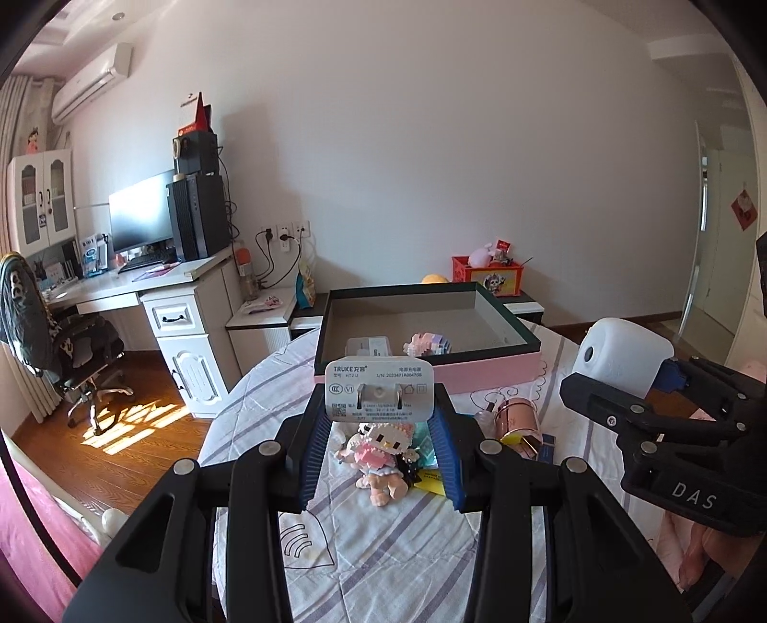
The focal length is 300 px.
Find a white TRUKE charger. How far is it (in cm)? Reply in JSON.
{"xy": [380, 392], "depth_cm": 10.5}
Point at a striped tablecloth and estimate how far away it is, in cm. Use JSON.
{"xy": [383, 541], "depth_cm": 18.1}
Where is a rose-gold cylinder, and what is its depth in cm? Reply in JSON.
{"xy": [518, 417], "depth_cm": 24.9}
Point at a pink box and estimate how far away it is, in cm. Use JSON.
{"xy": [479, 371], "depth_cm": 33.5}
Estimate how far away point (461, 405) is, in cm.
32.7
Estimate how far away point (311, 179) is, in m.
1.324
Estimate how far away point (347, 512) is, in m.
0.209
